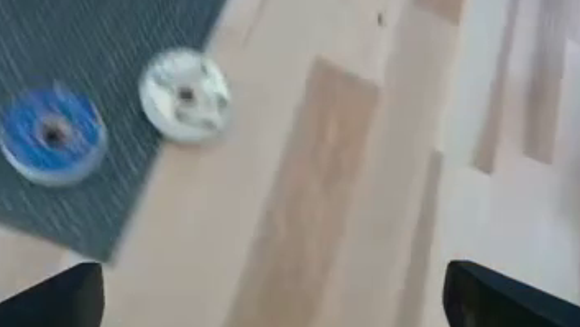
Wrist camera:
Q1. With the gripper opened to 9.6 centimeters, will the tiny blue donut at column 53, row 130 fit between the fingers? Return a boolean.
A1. true

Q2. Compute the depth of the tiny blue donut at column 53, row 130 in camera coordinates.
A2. roughly 10.2 inches

